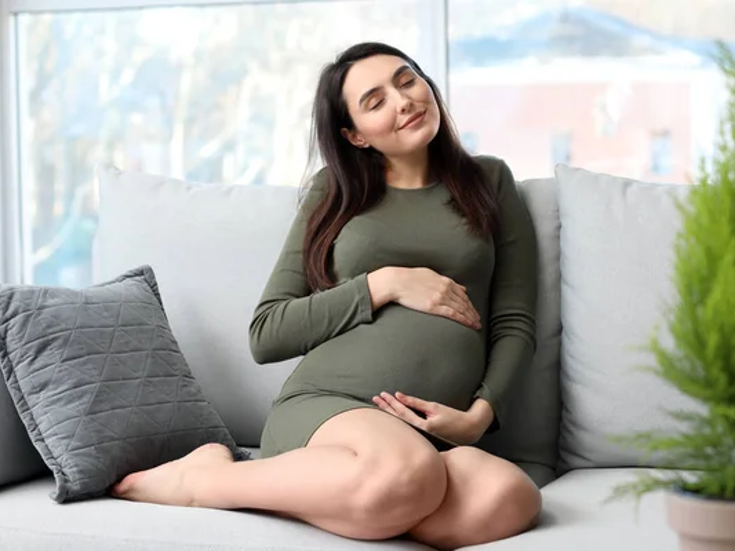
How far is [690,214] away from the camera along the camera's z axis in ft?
3.21

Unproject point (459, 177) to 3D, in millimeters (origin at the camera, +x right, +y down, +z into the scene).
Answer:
(179, -192, 2323)

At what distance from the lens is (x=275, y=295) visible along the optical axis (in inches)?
88.4

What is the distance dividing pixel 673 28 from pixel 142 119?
148cm

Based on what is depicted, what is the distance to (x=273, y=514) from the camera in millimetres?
1911

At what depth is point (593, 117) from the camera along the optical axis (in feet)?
10.3

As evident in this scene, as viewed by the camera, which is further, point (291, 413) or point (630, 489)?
point (291, 413)

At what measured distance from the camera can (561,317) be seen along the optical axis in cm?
233

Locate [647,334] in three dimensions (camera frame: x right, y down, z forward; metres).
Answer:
(0.52, 0.11, 2.22)

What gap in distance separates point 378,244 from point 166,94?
1.37 meters

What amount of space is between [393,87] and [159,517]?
930 mm

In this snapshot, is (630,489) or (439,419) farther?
(439,419)

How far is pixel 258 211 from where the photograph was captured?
2.44 meters

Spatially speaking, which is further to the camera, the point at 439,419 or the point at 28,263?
the point at 28,263

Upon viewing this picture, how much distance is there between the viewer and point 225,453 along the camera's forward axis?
2061 millimetres

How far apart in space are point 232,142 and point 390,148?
3.76ft

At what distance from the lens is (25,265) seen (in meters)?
3.51

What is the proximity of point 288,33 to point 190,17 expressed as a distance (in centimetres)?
29

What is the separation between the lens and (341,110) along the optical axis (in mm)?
2363

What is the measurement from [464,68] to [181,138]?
2.71 feet

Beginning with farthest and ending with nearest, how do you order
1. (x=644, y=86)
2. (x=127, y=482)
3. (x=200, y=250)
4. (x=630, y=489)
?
(x=644, y=86), (x=200, y=250), (x=127, y=482), (x=630, y=489)

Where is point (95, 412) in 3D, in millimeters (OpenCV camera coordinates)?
(-476, 240, 2085)

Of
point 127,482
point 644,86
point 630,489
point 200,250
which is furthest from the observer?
point 644,86
